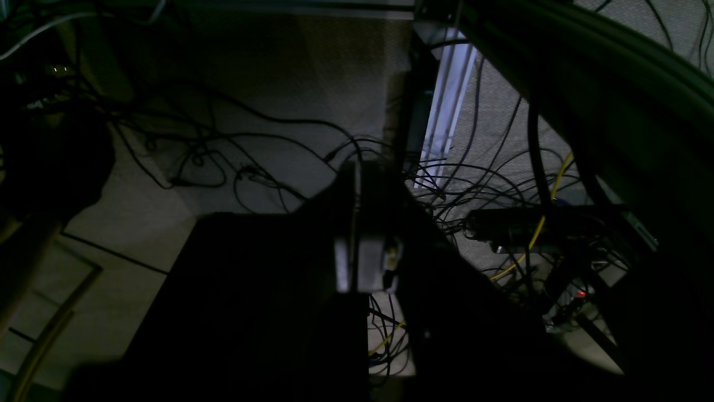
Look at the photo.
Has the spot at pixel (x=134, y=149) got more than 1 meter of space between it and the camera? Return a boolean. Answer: False
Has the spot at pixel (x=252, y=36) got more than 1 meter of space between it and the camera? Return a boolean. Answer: False
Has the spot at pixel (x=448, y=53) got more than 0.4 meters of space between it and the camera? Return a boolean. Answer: True
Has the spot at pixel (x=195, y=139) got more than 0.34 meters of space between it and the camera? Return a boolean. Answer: True
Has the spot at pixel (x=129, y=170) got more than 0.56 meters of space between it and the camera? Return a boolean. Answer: True
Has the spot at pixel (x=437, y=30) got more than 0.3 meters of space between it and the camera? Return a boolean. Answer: True
